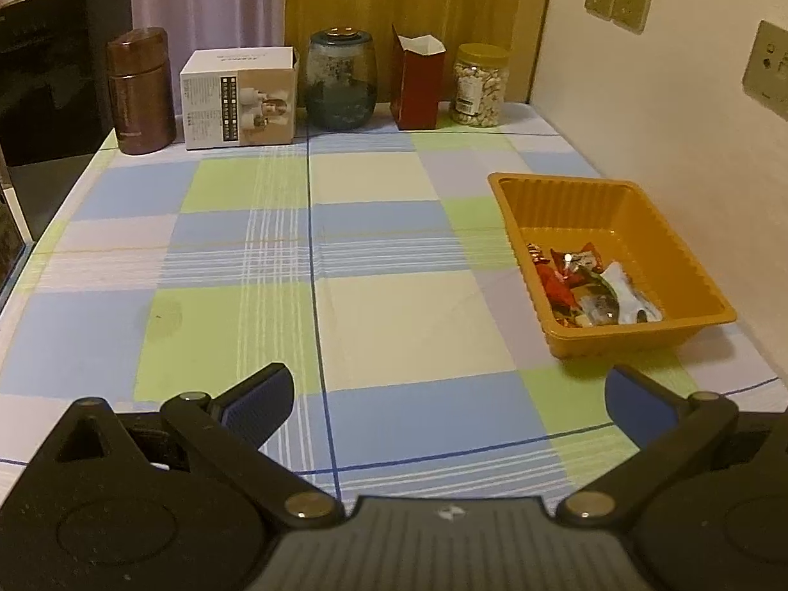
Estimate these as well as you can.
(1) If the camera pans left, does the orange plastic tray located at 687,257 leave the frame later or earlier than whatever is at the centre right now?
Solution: earlier
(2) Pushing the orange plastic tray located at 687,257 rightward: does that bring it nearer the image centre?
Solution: no
